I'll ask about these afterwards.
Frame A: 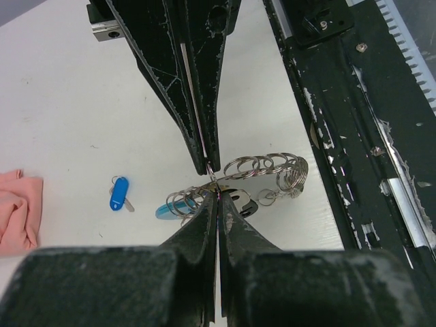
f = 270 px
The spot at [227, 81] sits thirty-six centimetres from the camera.
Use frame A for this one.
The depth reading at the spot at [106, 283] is three centimetres.
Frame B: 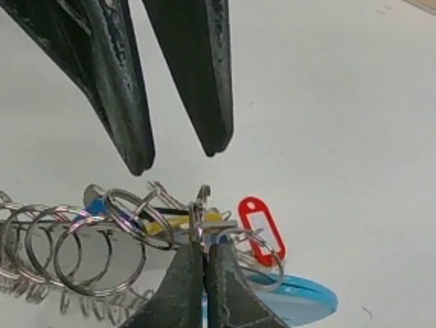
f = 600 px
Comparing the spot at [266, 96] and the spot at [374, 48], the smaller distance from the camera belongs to the spot at [266, 96].
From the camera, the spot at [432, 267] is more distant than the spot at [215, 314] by thirty-four centimetres.
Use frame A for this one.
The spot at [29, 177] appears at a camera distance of forty-two centimetres.
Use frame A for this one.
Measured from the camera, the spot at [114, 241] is thirty-six centimetres away.
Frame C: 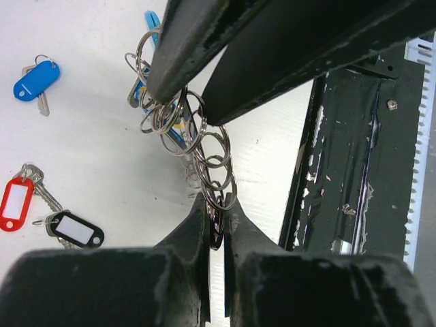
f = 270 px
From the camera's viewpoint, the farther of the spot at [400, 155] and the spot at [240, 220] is the spot at [400, 155].
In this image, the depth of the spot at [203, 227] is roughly ten centimetres.
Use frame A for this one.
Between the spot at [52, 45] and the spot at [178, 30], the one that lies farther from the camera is the spot at [52, 45].
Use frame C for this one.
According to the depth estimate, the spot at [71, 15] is twenty-seven centimetres from the camera.
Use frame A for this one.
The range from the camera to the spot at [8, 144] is forty-eight centimetres.
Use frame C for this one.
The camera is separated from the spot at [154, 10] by twenty-eight centimetres.
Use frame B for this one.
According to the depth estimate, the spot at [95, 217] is fourteen centimetres from the camera.
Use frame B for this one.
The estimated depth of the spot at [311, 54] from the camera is forty-nine centimetres.
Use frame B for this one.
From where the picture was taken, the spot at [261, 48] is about forty-seven centimetres away.
